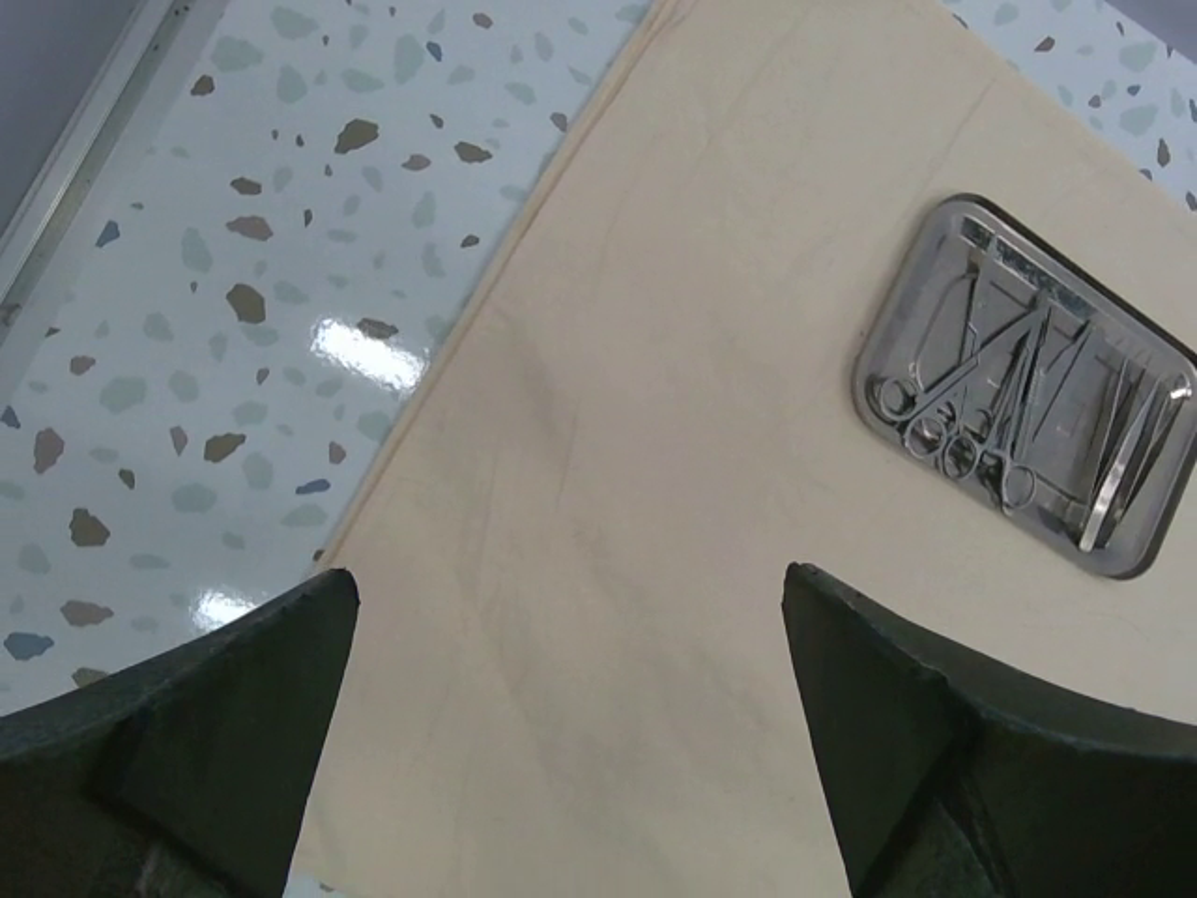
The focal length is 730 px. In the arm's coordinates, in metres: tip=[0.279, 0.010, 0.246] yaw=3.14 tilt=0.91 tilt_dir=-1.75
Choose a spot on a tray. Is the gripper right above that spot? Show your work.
Tray: at (879, 358)
Where the gripper would land: (487, 524)
Offset right in the image ≈ 0.231 m
Offset up in the image ≈ 0.097 m
Image right, in the arm's axes = (cos(yaw), sin(yaw)) = (cos(3.14), sin(3.14)) = (-1.000, 0.002)
Image up, in the arm's axes = (-sin(yaw), cos(yaw)) = (-0.002, -1.000)
Move = offset right × image right + offset up × image up = 0.231 × (-1.000, 0.002) + 0.097 × (-0.002, -1.000) = (-0.231, -0.097) m
Goal = tip + move = (0.279, 0.010) + (-0.231, -0.097) = (0.048, -0.087) m
Length of the move = √((-0.231)² + (-0.097)²) = 0.251 m
Lined up (within 0.02 m)? 0.251 ≥ 0.02, so no
